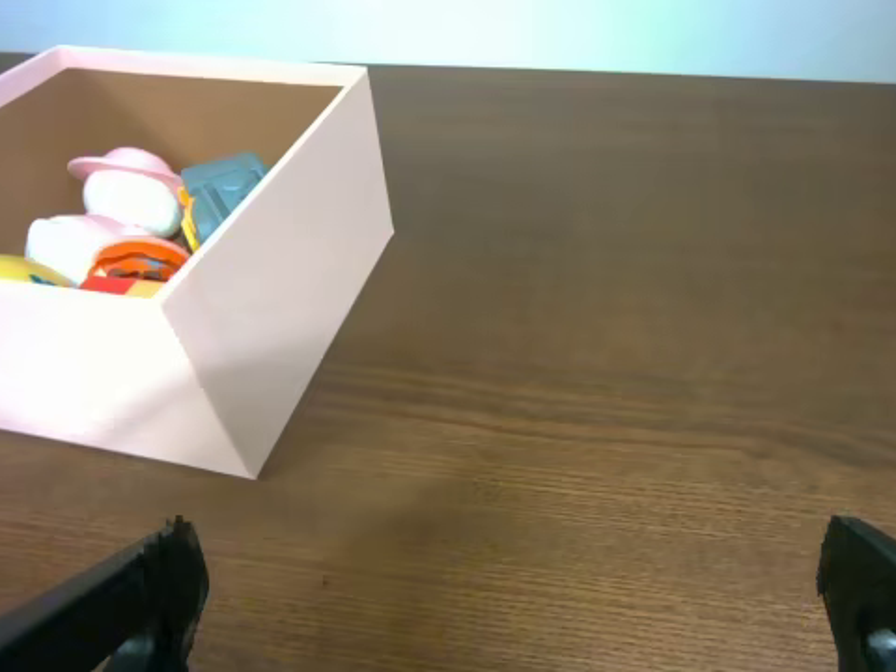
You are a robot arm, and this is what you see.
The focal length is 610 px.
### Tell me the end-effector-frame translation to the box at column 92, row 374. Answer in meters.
left by 0.150; down by 0.034; forward by 0.122

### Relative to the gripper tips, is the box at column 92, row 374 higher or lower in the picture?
higher

